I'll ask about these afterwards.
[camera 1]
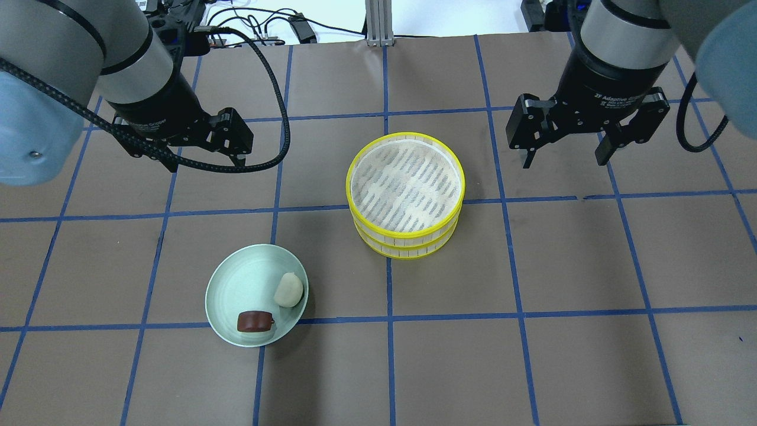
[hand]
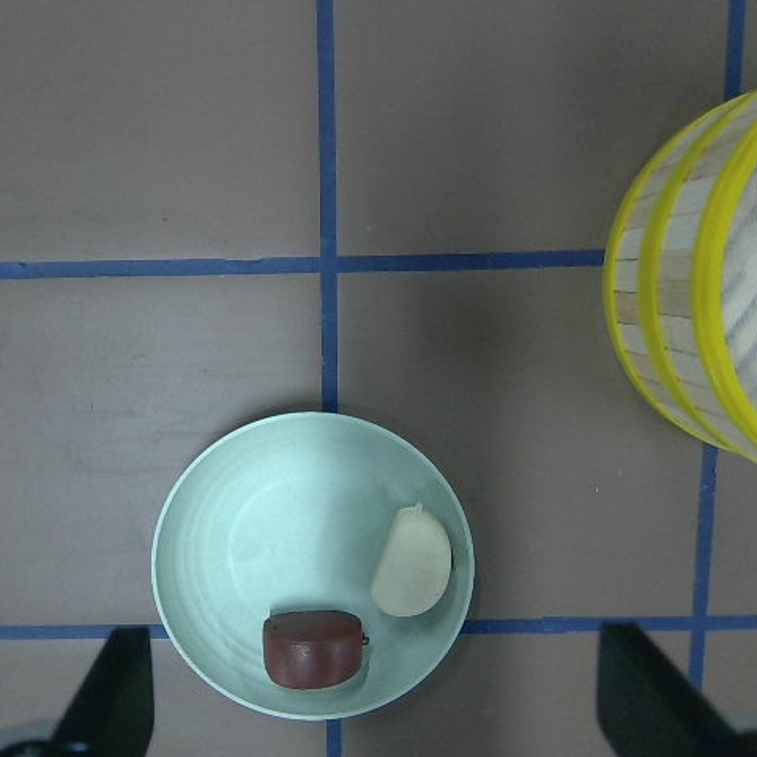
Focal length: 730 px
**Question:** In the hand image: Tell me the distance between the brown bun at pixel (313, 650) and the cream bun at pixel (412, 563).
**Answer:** 80mm

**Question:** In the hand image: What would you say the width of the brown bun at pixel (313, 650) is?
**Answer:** 62mm

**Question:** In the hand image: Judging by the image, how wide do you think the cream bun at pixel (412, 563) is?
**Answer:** 42mm

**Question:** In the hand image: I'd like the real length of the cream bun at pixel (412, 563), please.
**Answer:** 64mm

